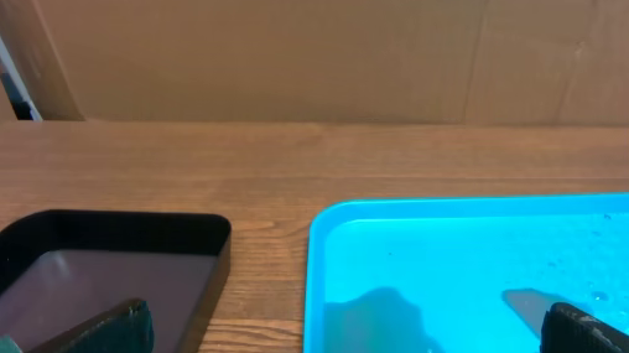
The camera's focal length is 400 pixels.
Which is closer to where the photo was taken from, point (224, 109) or point (26, 296)? Answer in a sentence.
Answer:
Measured from the camera, the closer of point (224, 109) and point (26, 296) is point (26, 296).
distance from point (224, 109) to point (41, 180)? (in mm) Answer in a sentence.
Answer:
A straight line from point (224, 109) to point (41, 180) would be 251 mm long.
Along the viewing direction, how far away is point (41, 180)? (in mm) Answer in a sentence.
Answer:
The picture puts point (41, 180) at a depth of 500 mm.
Point (488, 164) vs point (311, 78): is the first one nearer the camera? (yes/no)
Answer:
yes
